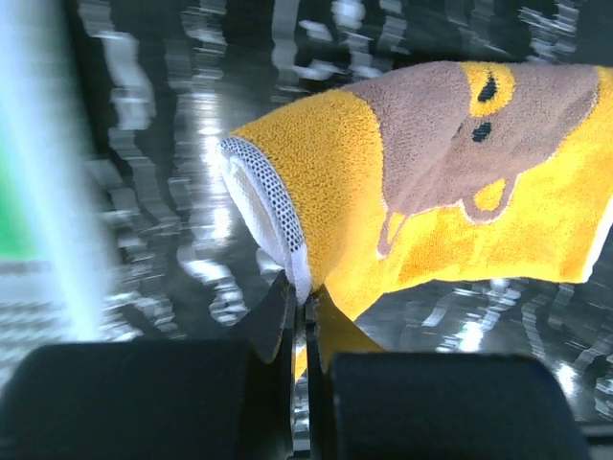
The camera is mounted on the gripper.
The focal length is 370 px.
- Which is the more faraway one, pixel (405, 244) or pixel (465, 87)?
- Pixel (405, 244).
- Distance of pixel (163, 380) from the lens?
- Approximately 1.3 inches.
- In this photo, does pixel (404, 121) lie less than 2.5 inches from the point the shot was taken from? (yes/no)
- No.
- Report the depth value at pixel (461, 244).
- Approximately 8.7 inches.
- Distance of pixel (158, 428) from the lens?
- Approximately 1.2 inches.
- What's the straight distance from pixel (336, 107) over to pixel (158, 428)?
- Approximately 4.9 inches.
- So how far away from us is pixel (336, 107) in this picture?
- Approximately 5.3 inches.
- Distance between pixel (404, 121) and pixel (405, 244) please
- Approximately 3.0 inches.
